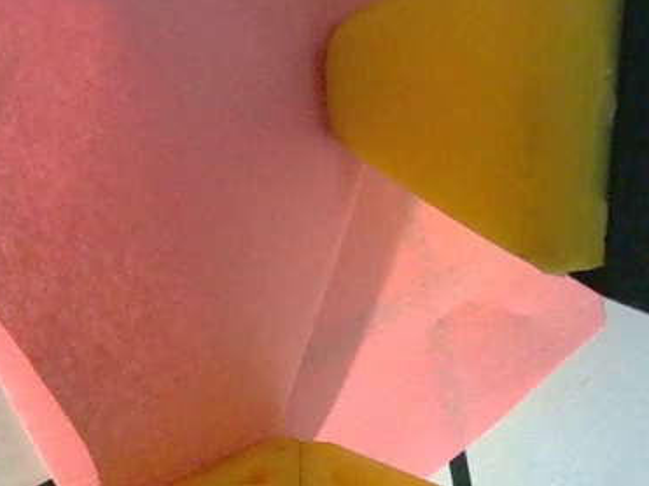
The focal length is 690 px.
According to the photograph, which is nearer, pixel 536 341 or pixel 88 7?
pixel 88 7

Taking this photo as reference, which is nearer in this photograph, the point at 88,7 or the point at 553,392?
the point at 88,7

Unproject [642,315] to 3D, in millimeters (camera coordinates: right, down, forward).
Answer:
(64, 15, 144)

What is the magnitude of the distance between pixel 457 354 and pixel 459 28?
5.9cm

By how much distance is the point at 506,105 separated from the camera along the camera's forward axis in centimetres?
6.7

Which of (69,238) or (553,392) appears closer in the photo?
(69,238)

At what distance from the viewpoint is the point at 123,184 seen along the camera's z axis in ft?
0.250

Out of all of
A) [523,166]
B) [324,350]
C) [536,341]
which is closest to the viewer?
[523,166]

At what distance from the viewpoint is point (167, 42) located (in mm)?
76

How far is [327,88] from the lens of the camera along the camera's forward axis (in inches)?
3.52

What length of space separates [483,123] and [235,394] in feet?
0.152

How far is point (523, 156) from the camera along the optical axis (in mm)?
66

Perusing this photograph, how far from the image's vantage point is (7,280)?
7.0cm

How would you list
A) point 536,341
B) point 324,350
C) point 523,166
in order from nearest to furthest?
point 523,166 < point 324,350 < point 536,341

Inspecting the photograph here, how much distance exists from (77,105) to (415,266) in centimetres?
5.5

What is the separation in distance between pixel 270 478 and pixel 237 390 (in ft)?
0.044

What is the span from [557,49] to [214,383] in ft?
0.182

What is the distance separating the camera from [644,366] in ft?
0.485

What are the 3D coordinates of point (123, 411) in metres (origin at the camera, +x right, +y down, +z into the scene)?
(-0.024, 0.020, 0.081)

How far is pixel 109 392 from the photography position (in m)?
0.079

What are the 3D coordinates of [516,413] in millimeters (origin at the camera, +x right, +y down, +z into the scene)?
(34, 30, 125)

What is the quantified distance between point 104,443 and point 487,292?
0.065m

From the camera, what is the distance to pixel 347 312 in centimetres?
9.8
